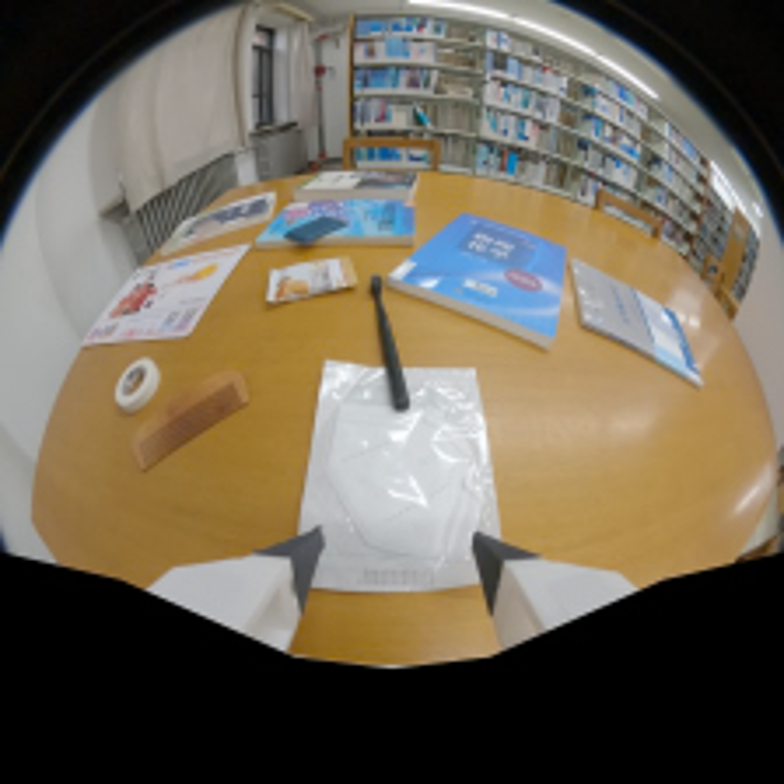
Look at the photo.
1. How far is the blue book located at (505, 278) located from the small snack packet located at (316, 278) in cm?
24.3
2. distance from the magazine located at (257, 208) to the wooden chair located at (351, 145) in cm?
66.5
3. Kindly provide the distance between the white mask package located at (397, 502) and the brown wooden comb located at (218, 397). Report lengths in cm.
18.9
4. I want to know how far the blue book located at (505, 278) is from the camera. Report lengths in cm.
36.3
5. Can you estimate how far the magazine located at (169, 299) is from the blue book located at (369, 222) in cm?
34.7
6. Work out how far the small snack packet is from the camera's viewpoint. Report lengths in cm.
35.3
